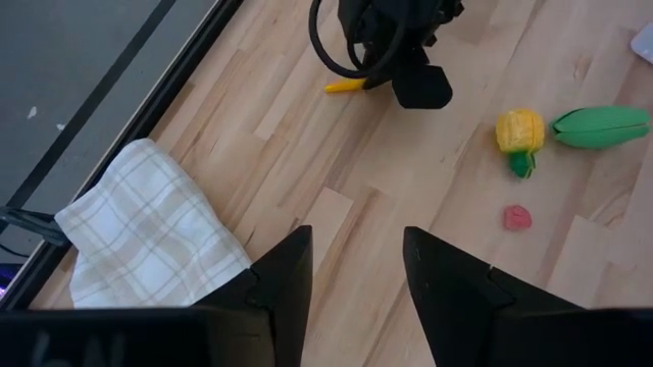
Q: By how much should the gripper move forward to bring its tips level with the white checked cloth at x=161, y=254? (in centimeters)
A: 22.3 cm
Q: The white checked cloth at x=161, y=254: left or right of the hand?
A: left
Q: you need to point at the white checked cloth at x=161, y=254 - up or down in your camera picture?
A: down
